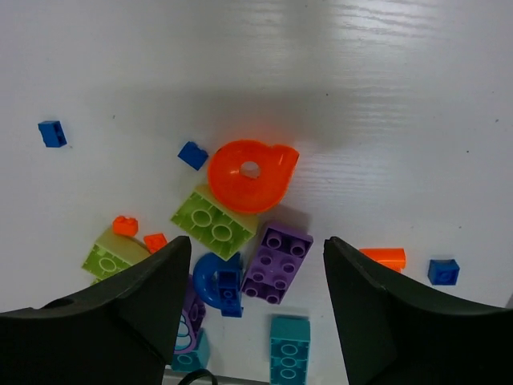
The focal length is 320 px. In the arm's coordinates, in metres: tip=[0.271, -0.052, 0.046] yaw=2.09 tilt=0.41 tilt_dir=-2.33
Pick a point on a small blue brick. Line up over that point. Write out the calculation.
Small blue brick: pixel (52, 133)
Going straight down, the gripper lands at: (266, 198)
Offset right in the picture ≈ -0.137 m
Offset up in the picture ≈ 0.034 m
Picture right, in the arm's axes = (cos(yaw), sin(yaw)) = (cos(2.09), sin(2.09)) = (-0.496, 0.868)
Picture up, in the arm's axes = (-sin(yaw), cos(yaw)) = (-0.868, -0.496)
Move = offset right · picture right + offset up · picture up = -0.137 · (-0.496, 0.868) + 0.034 · (-0.868, -0.496) = (0.038, -0.136) m
Goal = tip + move = (0.271, -0.052) + (0.038, -0.136) = (0.309, -0.188) m
Distance to move = √(0.038² + (-0.136)²) = 0.141 m
Lined up already (within 0.02 m)? 0.141 ≥ 0.02, so no
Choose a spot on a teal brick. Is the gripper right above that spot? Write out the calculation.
Teal brick: pixel (289, 349)
Going straight down, the gripper lands at: (266, 198)
Offset right in the picture ≈ 0.018 m
Offset up in the picture ≈ -0.134 m
Picture right, in the arm's axes = (cos(yaw), sin(yaw)) = (cos(2.09), sin(2.09)) = (-0.496, 0.868)
Picture up, in the arm's axes = (-sin(yaw), cos(yaw)) = (-0.868, -0.496)
Move = offset right · picture right + offset up · picture up = 0.018 · (-0.496, 0.868) + (-0.134) · (-0.868, -0.496) = (0.107, 0.082) m
Goal = tip + move = (0.271, -0.052) + (0.107, 0.082) = (0.378, 0.030) m
Distance to move = √(0.107² + 0.082²) = 0.135 m
Lined up (within 0.02 m)? 0.135 ≥ 0.02, so no
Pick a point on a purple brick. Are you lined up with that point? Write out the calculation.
Purple brick: pixel (277, 261)
Going straight down, the gripper lands at: (266, 198)
Offset right in the picture ≈ 0.007 m
Offset up in the picture ≈ -0.046 m
Picture right, in the arm's axes = (cos(yaw), sin(yaw)) = (cos(2.09), sin(2.09)) = (-0.496, 0.868)
Picture up, in the arm's axes = (-sin(yaw), cos(yaw)) = (-0.868, -0.496)
Move = offset right · picture right + offset up · picture up = 0.007 · (-0.496, 0.868) + (-0.046) · (-0.868, -0.496) = (0.036, 0.029) m
Goal = tip + move = (0.271, -0.052) + (0.036, 0.029) = (0.307, -0.023) m
Distance to move = √(0.036² + 0.029²) = 0.046 m
Lined up (within 0.02 m)? 0.046 ≥ 0.02, so no
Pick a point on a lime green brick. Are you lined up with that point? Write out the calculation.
Lime green brick: pixel (215, 224)
Going straight down, the gripper lands at: (266, 198)
Offset right in the picture ≈ -0.032 m
Offset up in the picture ≈ -0.018 m
Picture right, in the arm's axes = (cos(yaw), sin(yaw)) = (cos(2.09), sin(2.09)) = (-0.496, 0.868)
Picture up, in the arm's axes = (-sin(yaw), cos(yaw)) = (-0.868, -0.496)
Move = offset right · picture right + offset up · picture up = -0.032 · (-0.496, 0.868) + (-0.018) · (-0.868, -0.496) = (0.031, -0.019) m
Goal = tip + move = (0.271, -0.052) + (0.031, -0.019) = (0.302, -0.071) m
Distance to move = √(0.031² + (-0.019)²) = 0.036 m
Lined up (within 0.02 m)? 0.036 ≥ 0.02, so no
